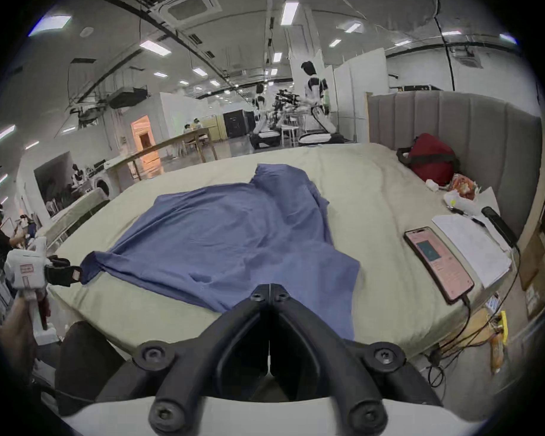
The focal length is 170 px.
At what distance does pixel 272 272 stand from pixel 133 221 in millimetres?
565

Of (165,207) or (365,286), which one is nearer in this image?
(365,286)

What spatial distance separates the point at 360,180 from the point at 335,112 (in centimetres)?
401.0

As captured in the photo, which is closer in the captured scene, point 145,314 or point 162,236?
point 145,314

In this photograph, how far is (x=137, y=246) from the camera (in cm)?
33.5

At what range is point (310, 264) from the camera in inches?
9.42

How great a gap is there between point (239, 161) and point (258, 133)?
2982mm

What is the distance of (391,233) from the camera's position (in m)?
0.270

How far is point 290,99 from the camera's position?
196.2cm

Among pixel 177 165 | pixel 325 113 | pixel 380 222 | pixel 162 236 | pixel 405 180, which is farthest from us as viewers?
pixel 177 165

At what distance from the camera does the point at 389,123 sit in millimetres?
699

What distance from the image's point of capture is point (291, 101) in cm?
227.1

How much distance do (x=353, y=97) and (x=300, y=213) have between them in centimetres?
339.4

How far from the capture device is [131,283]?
0.804ft

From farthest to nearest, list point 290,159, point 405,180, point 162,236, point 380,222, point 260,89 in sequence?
point 260,89 → point 290,159 → point 405,180 → point 162,236 → point 380,222

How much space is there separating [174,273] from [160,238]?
0.151 metres

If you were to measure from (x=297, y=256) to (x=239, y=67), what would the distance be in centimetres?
927.7

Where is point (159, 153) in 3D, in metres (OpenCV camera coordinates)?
(-4.896, -2.751, 5.858)

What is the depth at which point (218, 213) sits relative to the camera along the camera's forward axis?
0.410 meters

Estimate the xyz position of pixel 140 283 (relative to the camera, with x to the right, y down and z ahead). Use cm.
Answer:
(-24.8, 12.6, 23.9)

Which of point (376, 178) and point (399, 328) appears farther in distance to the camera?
point (376, 178)

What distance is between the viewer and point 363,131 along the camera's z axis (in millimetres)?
2511

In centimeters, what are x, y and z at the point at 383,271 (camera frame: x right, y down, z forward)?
(16.7, 8.0, 21.0)
